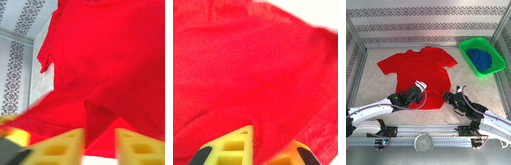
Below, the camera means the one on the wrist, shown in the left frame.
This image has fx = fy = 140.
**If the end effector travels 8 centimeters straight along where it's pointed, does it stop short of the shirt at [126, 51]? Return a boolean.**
true

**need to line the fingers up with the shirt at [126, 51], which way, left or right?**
Horizontally, the shirt at [126, 51] is offset from the gripper to the right.

